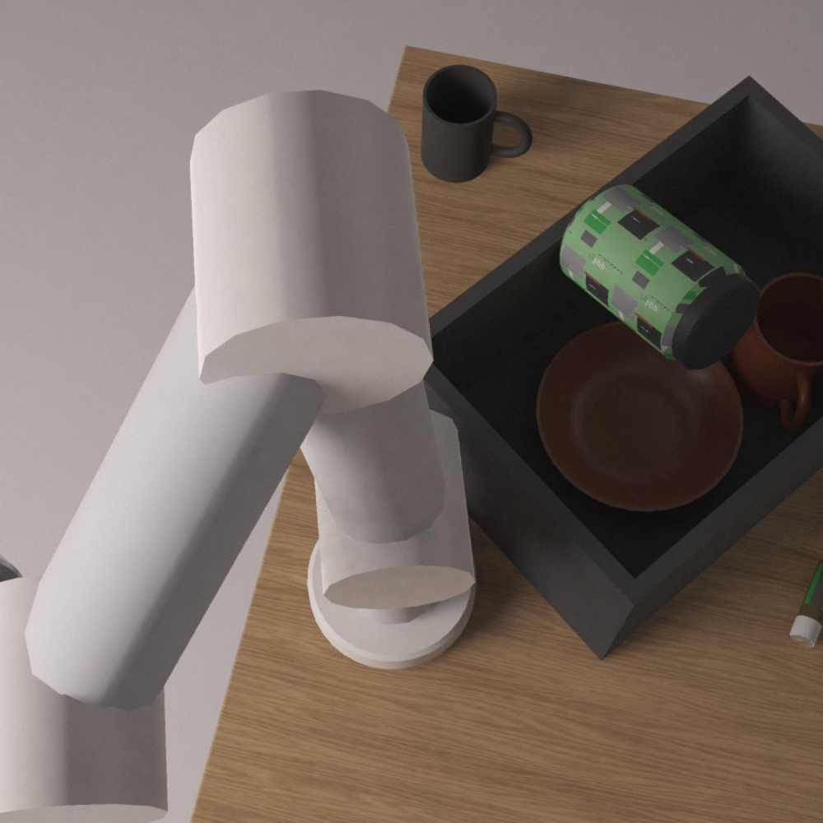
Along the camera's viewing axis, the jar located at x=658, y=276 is 105 centimeters out.
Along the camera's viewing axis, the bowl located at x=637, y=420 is 122 centimeters out.
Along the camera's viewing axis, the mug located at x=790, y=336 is 126 centimeters out.
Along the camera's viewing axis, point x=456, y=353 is 114 centimeters out.
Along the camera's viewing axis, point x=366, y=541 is 93 centimeters out.
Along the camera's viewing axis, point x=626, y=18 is 233 centimeters out.
